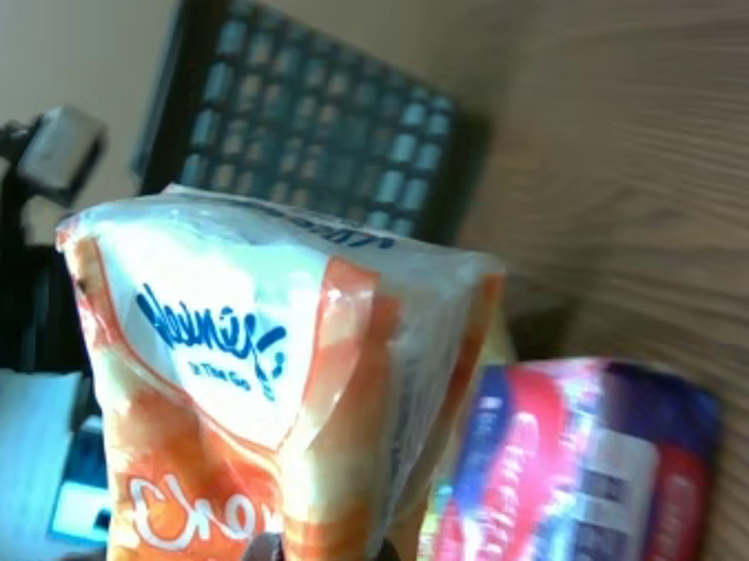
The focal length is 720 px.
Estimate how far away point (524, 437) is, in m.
0.305
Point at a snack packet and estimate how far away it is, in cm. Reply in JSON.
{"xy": [577, 495], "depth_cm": 26.1}
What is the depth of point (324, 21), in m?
0.950
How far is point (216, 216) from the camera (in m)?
0.099
